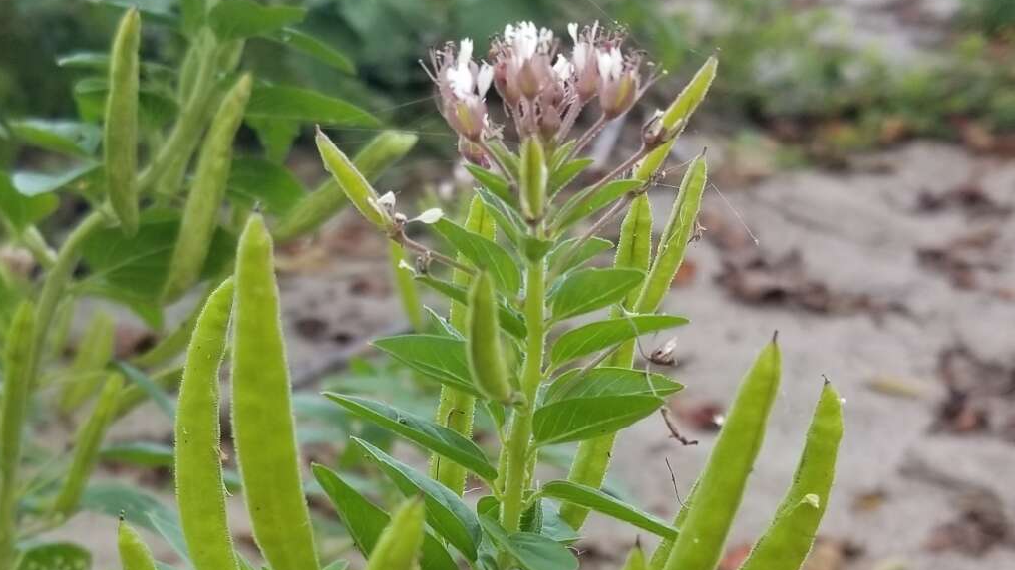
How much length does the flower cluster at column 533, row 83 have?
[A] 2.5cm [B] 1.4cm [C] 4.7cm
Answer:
[A]
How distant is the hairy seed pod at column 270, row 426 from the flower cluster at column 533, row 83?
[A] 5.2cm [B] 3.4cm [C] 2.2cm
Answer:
[A]
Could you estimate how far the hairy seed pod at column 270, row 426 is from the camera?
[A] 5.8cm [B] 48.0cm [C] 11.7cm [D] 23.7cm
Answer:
[D]
